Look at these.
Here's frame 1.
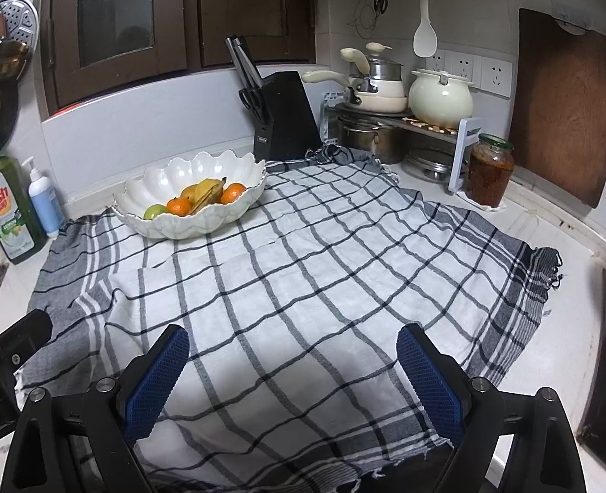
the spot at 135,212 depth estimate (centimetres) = 44.1
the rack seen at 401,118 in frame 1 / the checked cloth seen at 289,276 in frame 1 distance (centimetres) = 49.4
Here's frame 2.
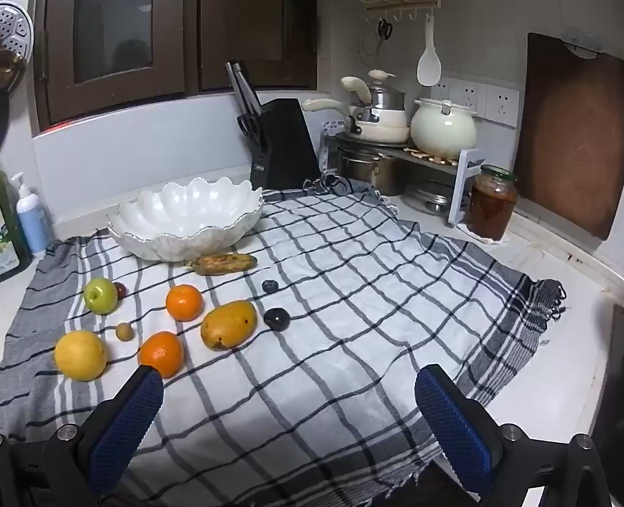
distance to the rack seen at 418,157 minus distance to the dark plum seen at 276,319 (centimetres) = 28.5
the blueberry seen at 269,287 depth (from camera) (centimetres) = 39.2
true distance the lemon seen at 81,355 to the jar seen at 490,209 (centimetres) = 69.4
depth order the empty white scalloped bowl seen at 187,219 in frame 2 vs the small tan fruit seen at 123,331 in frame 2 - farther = empty white scalloped bowl
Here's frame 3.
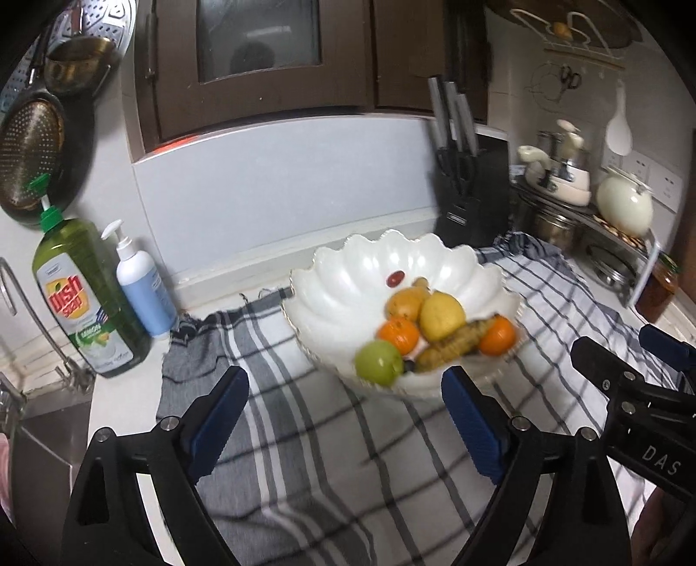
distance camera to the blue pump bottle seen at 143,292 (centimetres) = 28.1
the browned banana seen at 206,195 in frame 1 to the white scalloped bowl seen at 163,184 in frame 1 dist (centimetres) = 20.3
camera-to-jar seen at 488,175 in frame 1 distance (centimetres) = 46.1
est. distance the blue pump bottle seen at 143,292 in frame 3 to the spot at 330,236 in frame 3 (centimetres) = 31.1
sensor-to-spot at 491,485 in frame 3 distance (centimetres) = 17.4
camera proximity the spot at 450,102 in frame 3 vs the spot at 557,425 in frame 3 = spot at 557,425 in frame 3
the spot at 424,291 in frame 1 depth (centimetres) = 31.5
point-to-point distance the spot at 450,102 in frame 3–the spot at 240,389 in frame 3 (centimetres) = 44.0
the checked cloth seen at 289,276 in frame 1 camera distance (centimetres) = 34.1
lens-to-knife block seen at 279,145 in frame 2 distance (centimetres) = 65.7
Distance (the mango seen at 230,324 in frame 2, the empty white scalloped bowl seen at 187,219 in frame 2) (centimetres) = 35.8
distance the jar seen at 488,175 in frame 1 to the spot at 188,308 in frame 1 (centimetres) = 58.1
